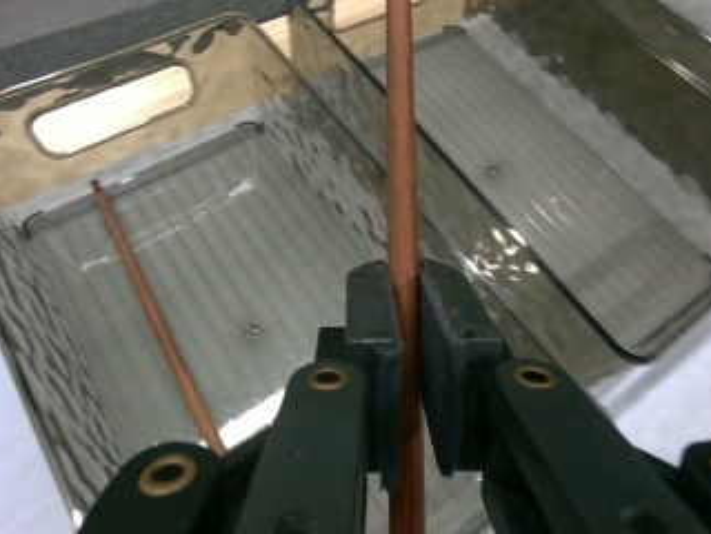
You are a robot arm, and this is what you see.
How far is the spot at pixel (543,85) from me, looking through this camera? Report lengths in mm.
336
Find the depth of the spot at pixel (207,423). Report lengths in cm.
22.1
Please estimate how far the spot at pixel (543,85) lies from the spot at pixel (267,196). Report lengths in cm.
20.9
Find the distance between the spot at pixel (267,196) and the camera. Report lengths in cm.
28.5
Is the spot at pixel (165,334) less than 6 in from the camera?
No
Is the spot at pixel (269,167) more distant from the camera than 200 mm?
Yes
